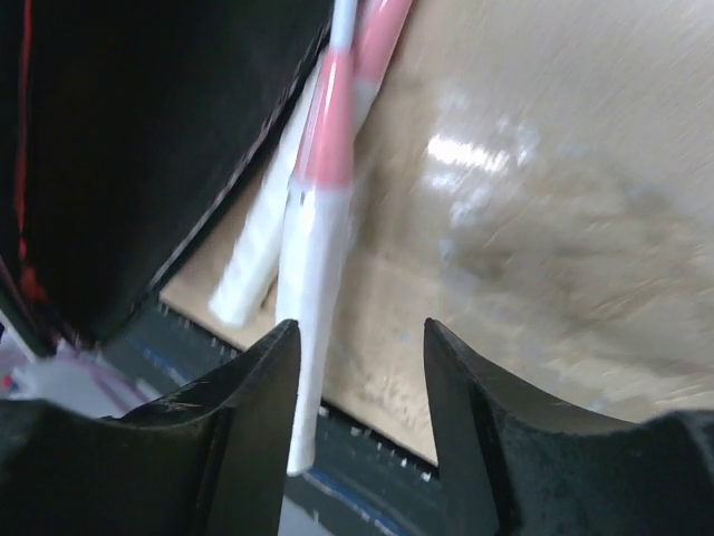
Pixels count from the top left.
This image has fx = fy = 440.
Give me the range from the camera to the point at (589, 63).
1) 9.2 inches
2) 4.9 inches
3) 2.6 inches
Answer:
2) 4.9 inches
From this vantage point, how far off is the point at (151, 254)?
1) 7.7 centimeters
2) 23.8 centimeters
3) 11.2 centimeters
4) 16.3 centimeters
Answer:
2) 23.8 centimeters
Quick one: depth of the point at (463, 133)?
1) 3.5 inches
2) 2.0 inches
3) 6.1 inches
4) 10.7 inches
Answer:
3) 6.1 inches
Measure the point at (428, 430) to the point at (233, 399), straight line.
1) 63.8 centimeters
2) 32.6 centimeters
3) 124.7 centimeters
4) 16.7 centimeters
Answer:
4) 16.7 centimeters
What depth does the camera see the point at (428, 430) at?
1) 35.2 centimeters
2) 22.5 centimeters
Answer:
2) 22.5 centimeters
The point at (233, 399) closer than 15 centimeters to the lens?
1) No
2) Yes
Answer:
2) Yes
